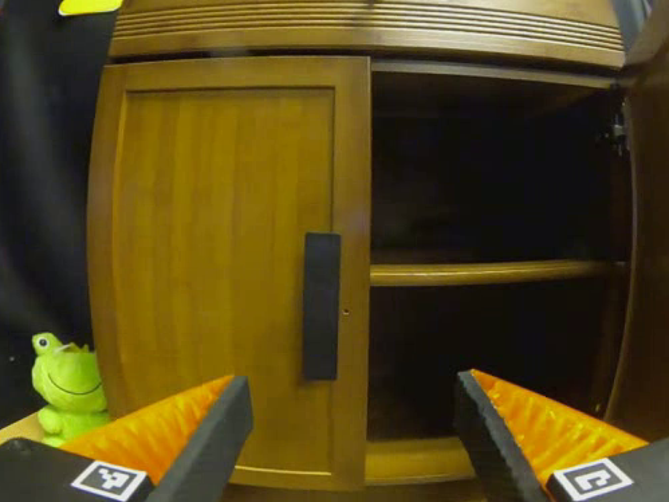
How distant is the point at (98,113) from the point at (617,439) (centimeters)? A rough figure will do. About 48 cm
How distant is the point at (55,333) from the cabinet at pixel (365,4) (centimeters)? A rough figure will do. About 102 cm
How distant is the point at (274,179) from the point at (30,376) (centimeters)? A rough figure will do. About 100 cm
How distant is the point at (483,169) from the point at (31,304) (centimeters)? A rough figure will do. About 106 cm
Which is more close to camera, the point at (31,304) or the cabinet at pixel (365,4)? The cabinet at pixel (365,4)
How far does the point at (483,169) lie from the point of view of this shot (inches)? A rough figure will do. About 30 in
